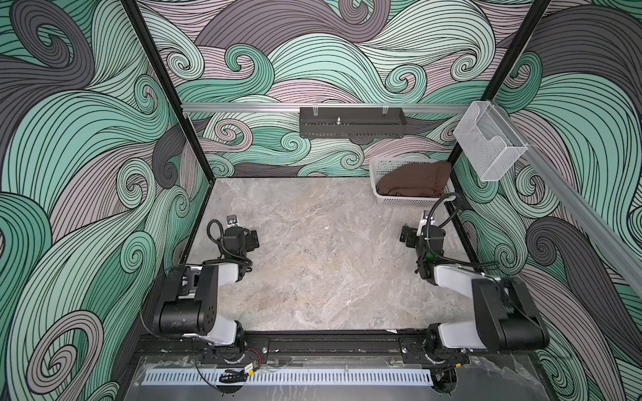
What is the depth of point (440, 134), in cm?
111.0
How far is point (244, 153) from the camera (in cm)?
117.3
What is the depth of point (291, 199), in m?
1.166
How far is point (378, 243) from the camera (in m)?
1.004
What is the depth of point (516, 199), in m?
0.834
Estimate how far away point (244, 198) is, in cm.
116.0
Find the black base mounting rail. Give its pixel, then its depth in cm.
(412, 345), 75.5 cm
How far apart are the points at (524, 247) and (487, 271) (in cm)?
20.5
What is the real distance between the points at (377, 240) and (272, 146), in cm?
64.6
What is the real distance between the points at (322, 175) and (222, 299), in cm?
74.0
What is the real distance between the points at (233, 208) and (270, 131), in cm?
39.3
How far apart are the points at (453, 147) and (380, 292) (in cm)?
76.6
